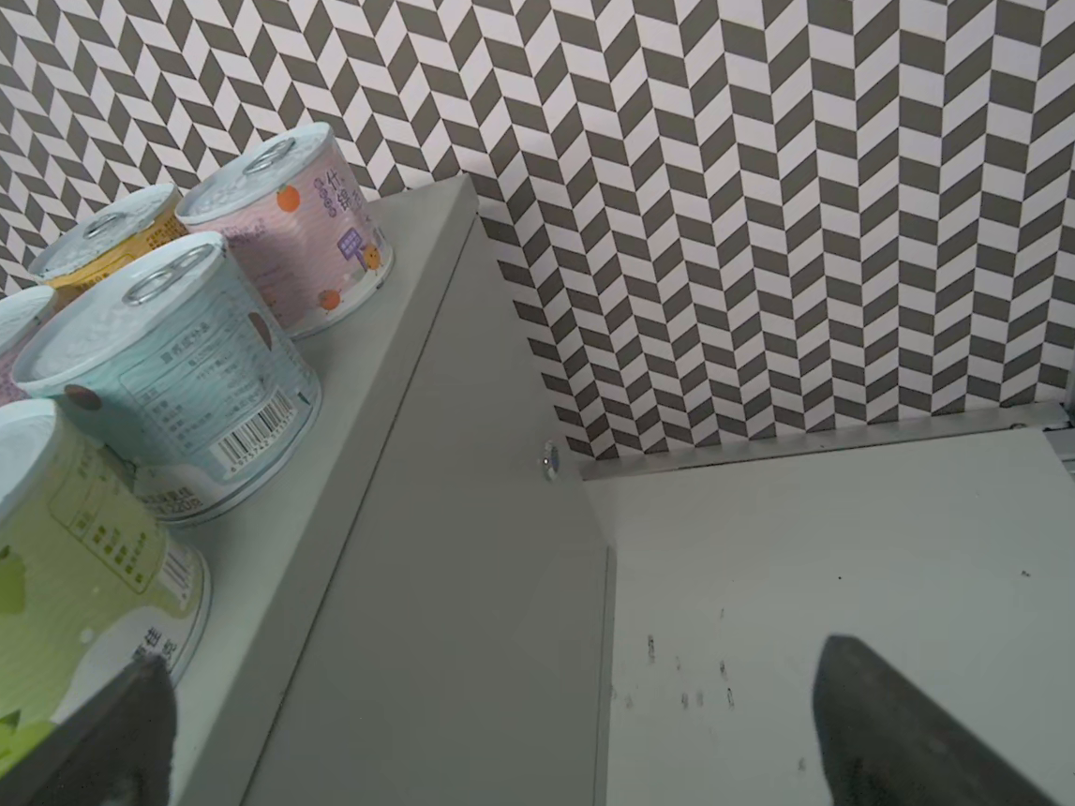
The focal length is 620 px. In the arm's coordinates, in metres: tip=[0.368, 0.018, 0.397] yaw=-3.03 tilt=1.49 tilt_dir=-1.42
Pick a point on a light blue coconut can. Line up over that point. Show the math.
Light blue coconut can: at (169, 363)
Where the gripper would land: below the picture
Gap right in the picture ≈ -0.078 m
Gap up in the picture ≈ 0.093 m
Picture right, in the arm's axes = (cos(yaw), sin(yaw)) = (cos(-3.03), sin(-3.03)) = (-0.994, -0.111)
Picture up, in the arm's axes = (-sin(yaw), cos(yaw)) = (0.111, -0.994)
Move = gap right · picture right + gap up · picture up = -0.078 · (-0.994, -0.111) + 0.093 · (0.111, -0.994) = (0.088, -0.084) m
New position = tip + move = (0.368, 0.018) + (0.088, -0.084) = (0.456, -0.066) m
Distance to move = √(0.088² + (-0.084)²) = 0.122 m
Lined up already (within 0.02 m)? 0.122 ≥ 0.02, so no
